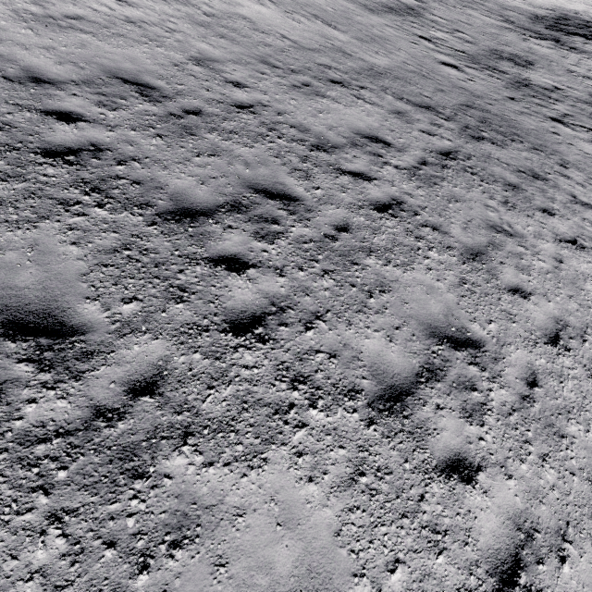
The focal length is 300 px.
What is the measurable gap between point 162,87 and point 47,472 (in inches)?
288

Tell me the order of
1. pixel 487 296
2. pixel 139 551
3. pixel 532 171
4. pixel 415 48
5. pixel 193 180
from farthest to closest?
pixel 415 48, pixel 532 171, pixel 487 296, pixel 193 180, pixel 139 551

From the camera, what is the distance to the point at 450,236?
644 centimetres

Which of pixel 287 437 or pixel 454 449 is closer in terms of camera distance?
pixel 287 437

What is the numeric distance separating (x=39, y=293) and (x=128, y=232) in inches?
51.8

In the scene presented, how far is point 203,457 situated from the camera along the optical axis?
118 inches

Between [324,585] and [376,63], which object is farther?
[376,63]

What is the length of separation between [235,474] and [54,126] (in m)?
6.10

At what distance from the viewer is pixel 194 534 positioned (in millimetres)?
2670

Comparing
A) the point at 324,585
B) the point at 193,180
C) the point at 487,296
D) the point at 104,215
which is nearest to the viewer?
the point at 324,585

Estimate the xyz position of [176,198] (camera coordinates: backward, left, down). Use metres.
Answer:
(-4.84, 1.96, -1.59)

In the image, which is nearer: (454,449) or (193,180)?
(454,449)

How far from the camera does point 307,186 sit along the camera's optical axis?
6000 millimetres

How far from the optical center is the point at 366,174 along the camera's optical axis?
688cm

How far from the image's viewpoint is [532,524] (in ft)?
12.1

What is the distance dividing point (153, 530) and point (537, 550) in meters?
4.36

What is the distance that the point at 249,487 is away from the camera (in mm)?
2977

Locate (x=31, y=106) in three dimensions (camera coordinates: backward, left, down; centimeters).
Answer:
(-506, 451, -323)

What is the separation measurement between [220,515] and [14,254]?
12.5 ft

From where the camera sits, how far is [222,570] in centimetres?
260

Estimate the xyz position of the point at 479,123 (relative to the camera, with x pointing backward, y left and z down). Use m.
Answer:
(-10.81, -6.71, -6.30)

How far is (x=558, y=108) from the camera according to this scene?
14758 millimetres

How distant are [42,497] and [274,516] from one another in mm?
2041
